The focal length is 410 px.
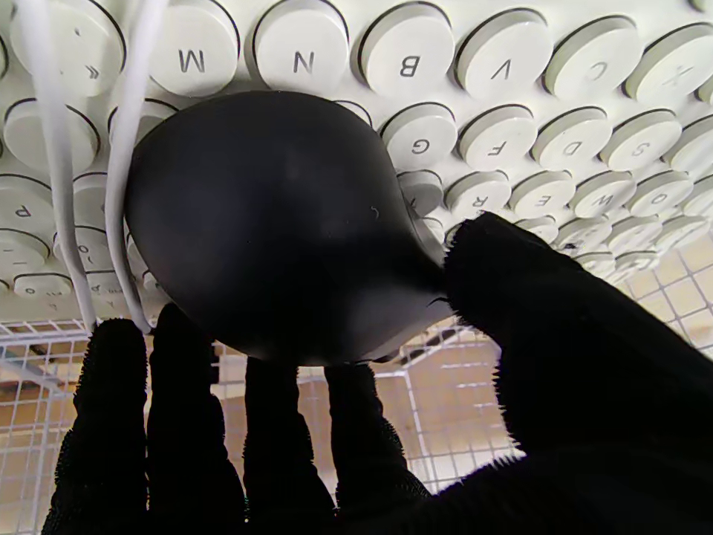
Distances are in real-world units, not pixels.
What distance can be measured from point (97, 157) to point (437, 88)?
70mm

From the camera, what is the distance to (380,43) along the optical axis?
70mm

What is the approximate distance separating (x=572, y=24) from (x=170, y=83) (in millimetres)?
72

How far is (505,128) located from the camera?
9.2 cm

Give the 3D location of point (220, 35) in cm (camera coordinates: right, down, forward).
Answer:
(-2.2, -3.7, 6.3)

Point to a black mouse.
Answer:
(269, 224)

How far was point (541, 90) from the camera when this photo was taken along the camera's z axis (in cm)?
8.8

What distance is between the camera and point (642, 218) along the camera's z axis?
137mm

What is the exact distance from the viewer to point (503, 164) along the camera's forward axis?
10.4cm

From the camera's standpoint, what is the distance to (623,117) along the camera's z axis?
0.325ft

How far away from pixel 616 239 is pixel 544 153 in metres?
0.065

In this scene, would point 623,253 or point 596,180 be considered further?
point 623,253

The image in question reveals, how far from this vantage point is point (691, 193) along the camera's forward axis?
129mm

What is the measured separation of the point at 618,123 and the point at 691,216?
64 mm

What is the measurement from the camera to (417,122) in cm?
8.6

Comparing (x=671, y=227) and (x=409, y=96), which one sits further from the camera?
(x=671, y=227)

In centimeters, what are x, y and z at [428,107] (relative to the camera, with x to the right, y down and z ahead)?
(1.4, -3.3, 8.5)

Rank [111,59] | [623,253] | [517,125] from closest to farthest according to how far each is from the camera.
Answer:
1. [111,59]
2. [517,125]
3. [623,253]
